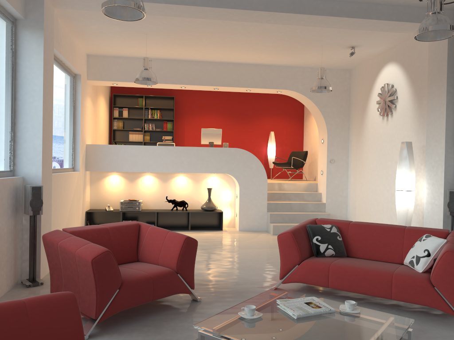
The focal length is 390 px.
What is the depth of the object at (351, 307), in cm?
297.9
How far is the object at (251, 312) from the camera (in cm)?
283.4
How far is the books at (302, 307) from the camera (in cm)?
300.0
